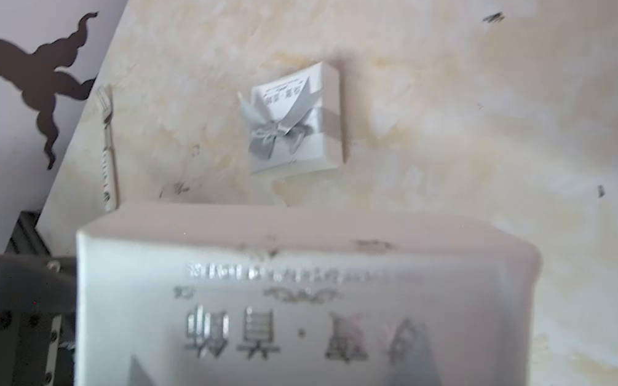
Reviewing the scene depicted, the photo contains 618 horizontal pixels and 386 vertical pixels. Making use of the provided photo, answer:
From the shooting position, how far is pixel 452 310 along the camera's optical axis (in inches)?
2.56

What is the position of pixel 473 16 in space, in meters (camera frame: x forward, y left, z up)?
(0.284, -0.116, 0.118)

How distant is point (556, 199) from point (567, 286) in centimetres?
4.4

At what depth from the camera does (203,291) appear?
63 mm

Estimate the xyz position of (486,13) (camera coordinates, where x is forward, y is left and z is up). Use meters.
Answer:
(0.280, -0.123, 0.117)

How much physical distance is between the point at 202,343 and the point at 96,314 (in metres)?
0.017

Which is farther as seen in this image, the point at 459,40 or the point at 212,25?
the point at 212,25

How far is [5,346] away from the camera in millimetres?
196

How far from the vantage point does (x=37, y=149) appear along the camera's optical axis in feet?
2.111

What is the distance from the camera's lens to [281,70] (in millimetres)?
383

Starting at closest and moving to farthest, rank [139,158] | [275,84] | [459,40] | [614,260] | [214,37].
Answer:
1. [614,260]
2. [459,40]
3. [275,84]
4. [214,37]
5. [139,158]

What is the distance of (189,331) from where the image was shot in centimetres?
6.4

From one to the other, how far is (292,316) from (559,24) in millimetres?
272

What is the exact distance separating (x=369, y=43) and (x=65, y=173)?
0.506m

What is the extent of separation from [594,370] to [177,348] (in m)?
0.239

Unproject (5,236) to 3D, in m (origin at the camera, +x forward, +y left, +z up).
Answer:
(0.671, 0.500, -0.064)

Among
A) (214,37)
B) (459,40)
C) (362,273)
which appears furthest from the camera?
(214,37)

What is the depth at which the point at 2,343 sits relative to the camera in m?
0.195

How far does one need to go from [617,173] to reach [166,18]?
499 millimetres

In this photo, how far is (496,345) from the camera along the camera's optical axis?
2.59 inches

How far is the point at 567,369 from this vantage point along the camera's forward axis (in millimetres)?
234

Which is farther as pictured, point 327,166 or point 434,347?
point 327,166
